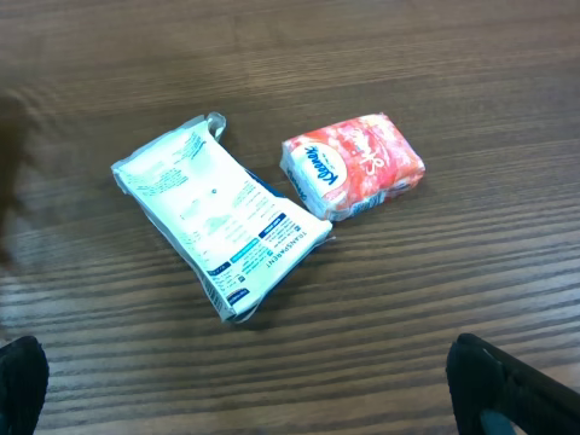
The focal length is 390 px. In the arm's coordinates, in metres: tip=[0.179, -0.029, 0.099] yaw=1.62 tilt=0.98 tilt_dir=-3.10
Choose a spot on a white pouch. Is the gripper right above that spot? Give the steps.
White pouch: pixel (239, 231)
Where the gripper would land: (245, 400)
Error right in the image ≈ -0.004 m
Error up in the image ≈ 0.082 m
Image right, in the arm's axes = (cos(yaw), sin(yaw)) = (cos(1.62), sin(1.62)) = (-0.049, 0.999)
Image up, in the arm's axes = (-sin(yaw), cos(yaw)) = (-0.999, -0.049)
Move = error right × image right + error up × image up = -0.004 × (-0.049, 0.999) + 0.082 × (-0.999, -0.049) = (-0.082, -0.008) m
Target = tip + move = (0.179, -0.029) + (-0.082, -0.008) = (0.097, -0.037) m
Distance to move = √((-0.082)² + (-0.008)²) = 0.082 m
Lined up (within 0.02 m)? 0.082 ≥ 0.02, so no
